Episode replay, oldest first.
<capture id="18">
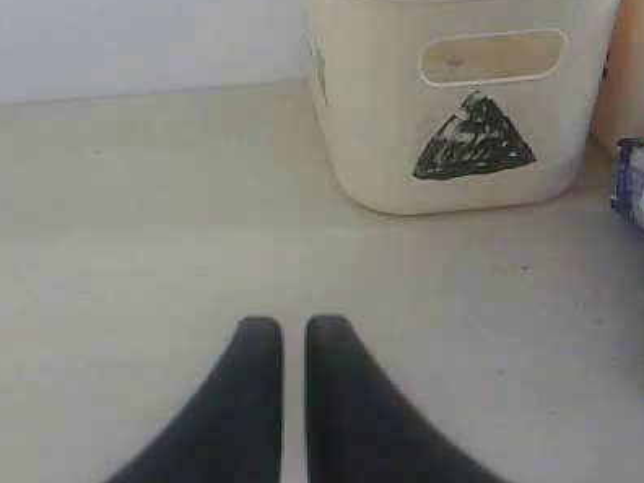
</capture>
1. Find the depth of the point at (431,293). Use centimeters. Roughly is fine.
44
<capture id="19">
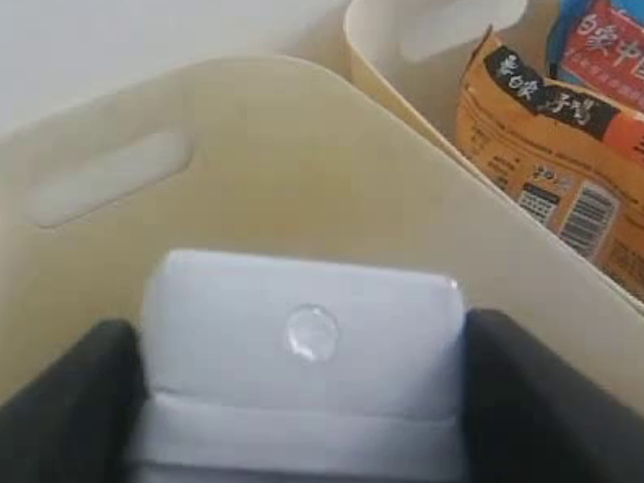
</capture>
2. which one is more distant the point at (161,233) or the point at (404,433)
point at (161,233)
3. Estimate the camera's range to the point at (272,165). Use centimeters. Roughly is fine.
33
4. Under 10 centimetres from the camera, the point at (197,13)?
No.
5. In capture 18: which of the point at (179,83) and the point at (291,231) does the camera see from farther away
point at (179,83)
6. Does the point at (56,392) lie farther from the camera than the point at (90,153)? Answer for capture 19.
No.
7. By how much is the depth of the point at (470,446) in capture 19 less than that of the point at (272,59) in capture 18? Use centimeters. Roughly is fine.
56
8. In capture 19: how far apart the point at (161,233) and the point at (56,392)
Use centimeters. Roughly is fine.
27
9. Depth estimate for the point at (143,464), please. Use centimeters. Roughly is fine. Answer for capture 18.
8
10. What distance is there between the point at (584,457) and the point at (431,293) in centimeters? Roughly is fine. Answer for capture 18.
12
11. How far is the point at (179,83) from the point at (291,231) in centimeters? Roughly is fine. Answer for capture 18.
25
